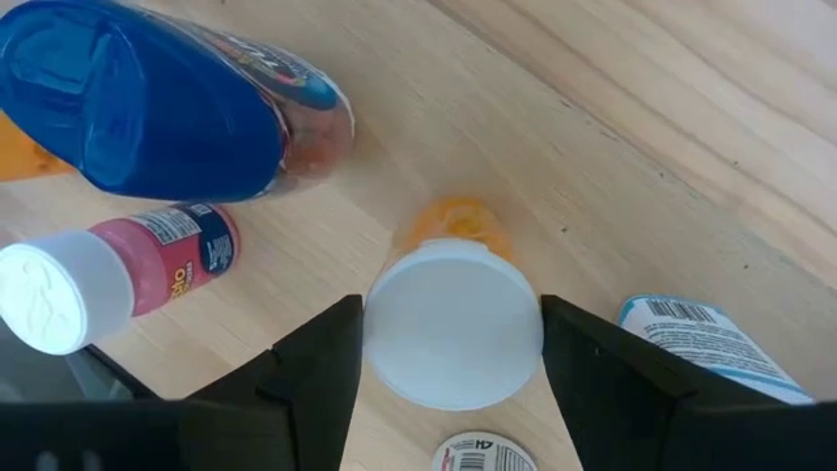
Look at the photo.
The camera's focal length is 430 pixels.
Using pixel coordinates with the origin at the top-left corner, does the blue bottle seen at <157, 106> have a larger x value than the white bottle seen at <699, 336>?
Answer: no
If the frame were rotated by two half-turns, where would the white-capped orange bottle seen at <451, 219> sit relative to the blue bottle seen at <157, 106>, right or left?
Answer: right
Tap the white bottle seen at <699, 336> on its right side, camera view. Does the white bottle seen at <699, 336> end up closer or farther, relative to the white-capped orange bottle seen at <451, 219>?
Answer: closer
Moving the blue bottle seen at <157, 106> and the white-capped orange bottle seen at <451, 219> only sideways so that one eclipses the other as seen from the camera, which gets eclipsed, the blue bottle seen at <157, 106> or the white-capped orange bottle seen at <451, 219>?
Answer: the white-capped orange bottle
